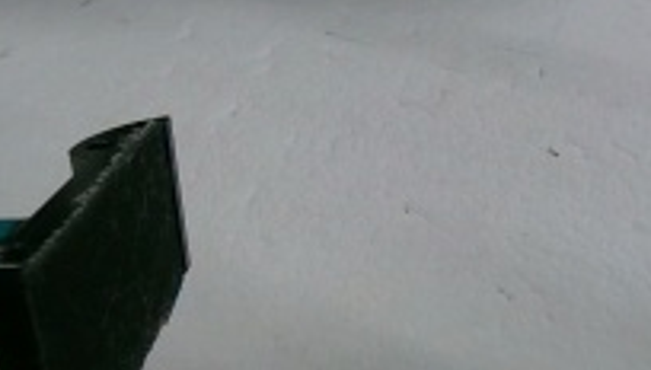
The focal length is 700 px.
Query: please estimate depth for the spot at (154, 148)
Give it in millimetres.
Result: 100 millimetres
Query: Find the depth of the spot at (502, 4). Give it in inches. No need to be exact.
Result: 9 inches
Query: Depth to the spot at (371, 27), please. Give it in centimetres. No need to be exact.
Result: 22 centimetres
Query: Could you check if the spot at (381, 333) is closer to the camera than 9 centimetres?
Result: no
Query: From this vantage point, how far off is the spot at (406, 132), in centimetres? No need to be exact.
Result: 18 centimetres
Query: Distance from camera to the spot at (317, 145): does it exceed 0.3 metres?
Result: no
